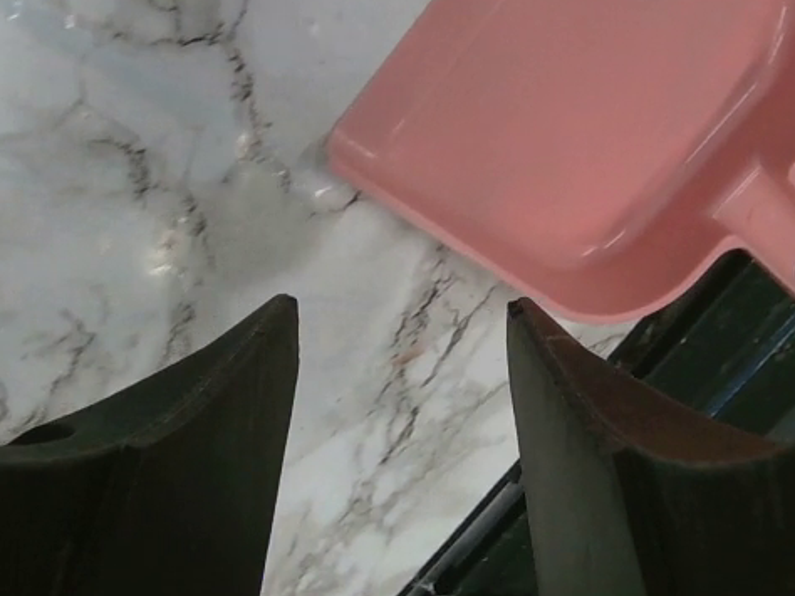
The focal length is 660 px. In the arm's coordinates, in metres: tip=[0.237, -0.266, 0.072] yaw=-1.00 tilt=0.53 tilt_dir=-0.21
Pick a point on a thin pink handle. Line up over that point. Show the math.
Thin pink handle: pixel (770, 215)
Going straight down, the gripper lands at: (338, 204)
Offset right in the picture ≈ 0.145 m
Offset up in the picture ≈ -0.019 m
Picture right, in the arm's axes = (cos(yaw), sin(yaw)) = (cos(-1.00), sin(-1.00)) = (0.540, -0.841)
Picture up, in the arm's axes = (-sin(yaw), cos(yaw)) = (0.841, 0.540)
Move = offset right × picture right + offset up × picture up = 0.145 × (0.540, -0.841) + (-0.019) × (0.841, 0.540) = (0.062, -0.132) m
Target = tip + move = (0.237, -0.266) + (0.062, -0.132) = (0.299, -0.398) m
Distance to move = √(0.062² + (-0.132)²) = 0.146 m
Already lined up (within 0.02 m)? 0.146 ≥ 0.02, so no
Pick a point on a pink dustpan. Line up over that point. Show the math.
Pink dustpan: pixel (602, 111)
Going straight down, the gripper lands at: (338, 204)
Offset right in the picture ≈ 0.088 m
Offset up in the picture ≈ 0.018 m
Picture right, in the arm's axes = (cos(yaw), sin(yaw)) = (cos(-1.00), sin(-1.00)) = (0.540, -0.841)
Picture up, in the arm's axes = (-sin(yaw), cos(yaw)) = (0.841, 0.540)
Move = offset right × picture right + offset up × picture up = 0.088 × (0.540, -0.841) + 0.018 × (0.841, 0.540) = (0.063, -0.064) m
Target = tip + move = (0.237, -0.266) + (0.063, -0.064) = (0.300, -0.330) m
Distance to move = √(0.063² + (-0.064)²) = 0.090 m
Already lined up (within 0.02 m)? 0.090 ≥ 0.02, so no
